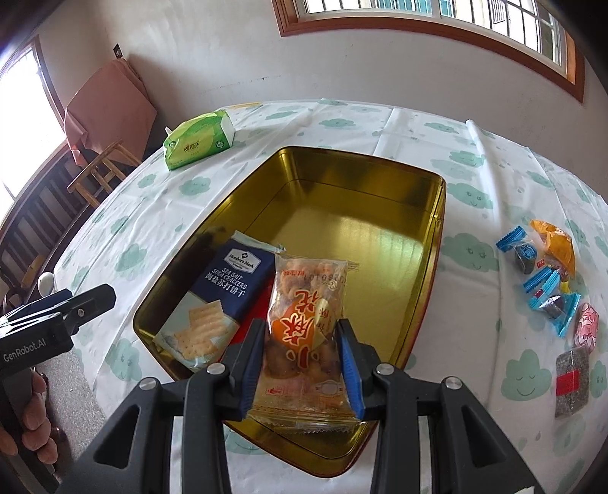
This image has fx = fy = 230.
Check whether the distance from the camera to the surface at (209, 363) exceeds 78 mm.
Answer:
Yes.
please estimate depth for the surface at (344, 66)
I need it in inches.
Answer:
Close to 31.9 in.
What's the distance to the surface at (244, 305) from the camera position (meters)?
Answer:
I'd estimate 0.158 m.
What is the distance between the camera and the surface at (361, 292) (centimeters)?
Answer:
It's about 17.9 cm away.
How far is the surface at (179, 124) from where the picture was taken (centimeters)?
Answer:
Maybe 162.9 cm.
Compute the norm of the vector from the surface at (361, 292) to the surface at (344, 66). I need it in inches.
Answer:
The distance is about 45.8 in.
